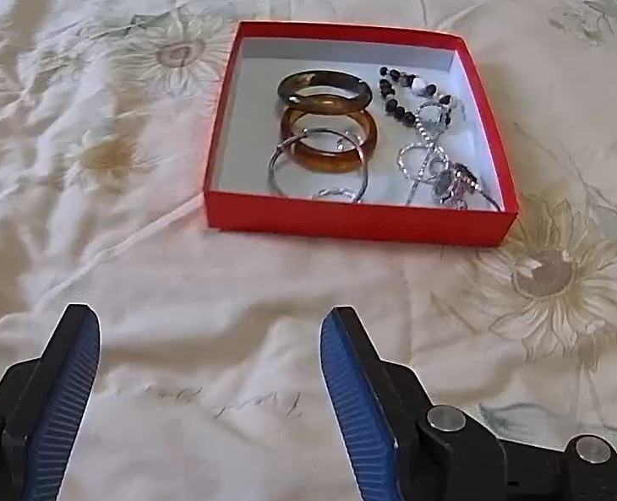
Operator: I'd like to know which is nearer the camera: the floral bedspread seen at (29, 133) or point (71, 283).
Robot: point (71, 283)
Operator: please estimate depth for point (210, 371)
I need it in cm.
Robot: 28.0 centimeters
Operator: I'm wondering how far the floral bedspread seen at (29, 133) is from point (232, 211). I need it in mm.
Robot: 233 millimeters
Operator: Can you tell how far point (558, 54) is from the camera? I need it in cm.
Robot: 45.8 centimeters
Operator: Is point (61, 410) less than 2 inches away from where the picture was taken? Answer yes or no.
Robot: no
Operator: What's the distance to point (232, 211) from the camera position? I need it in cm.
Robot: 32.4 centimeters
